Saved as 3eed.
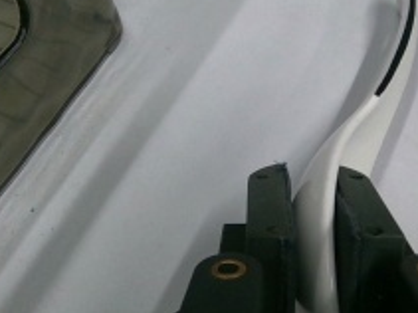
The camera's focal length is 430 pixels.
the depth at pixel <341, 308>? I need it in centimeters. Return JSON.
{"estimate_cm": 7.6}
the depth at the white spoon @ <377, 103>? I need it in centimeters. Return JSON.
{"estimate_cm": 12.8}
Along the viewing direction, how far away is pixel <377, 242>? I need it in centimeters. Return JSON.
{"estimate_cm": 6.8}
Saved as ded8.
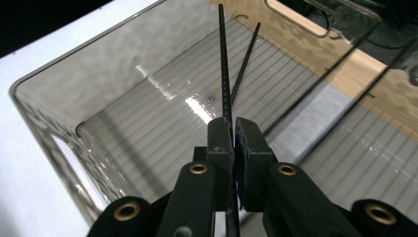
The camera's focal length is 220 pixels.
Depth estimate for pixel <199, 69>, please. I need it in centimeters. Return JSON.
{"estimate_cm": 25.1}
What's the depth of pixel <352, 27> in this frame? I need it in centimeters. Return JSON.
{"estimate_cm": 19.9}
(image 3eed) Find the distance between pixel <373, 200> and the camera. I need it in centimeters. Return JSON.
{"estimate_cm": 8.2}
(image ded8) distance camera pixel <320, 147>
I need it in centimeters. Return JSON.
{"estimate_cm": 20.5}
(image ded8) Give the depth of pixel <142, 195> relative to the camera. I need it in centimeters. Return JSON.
{"estimate_cm": 19.2}
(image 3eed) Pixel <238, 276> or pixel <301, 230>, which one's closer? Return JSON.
{"estimate": "pixel <238, 276>"}
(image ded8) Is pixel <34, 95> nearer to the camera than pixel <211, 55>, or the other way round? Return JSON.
{"estimate": "pixel <34, 95>"}
